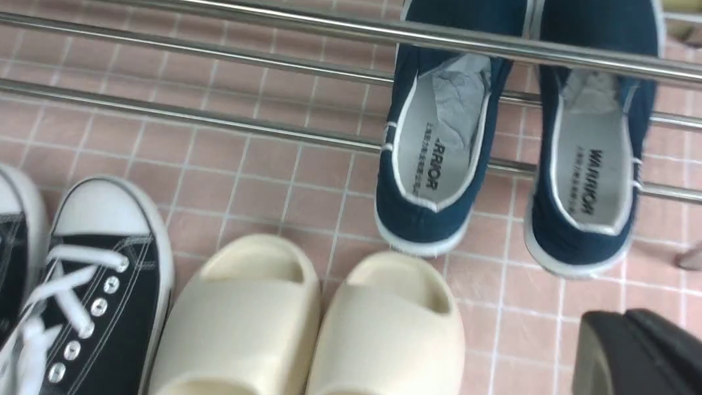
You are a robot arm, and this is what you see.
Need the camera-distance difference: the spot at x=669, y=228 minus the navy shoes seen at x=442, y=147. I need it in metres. Something like 0.092 m.
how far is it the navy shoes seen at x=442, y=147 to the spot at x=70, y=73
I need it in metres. 0.386 m
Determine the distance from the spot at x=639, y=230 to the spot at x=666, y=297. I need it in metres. I get 0.059 m.
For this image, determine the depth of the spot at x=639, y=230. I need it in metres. Looks like 0.492 m.
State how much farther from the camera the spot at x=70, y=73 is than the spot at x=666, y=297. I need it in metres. That's about 0.117 m.
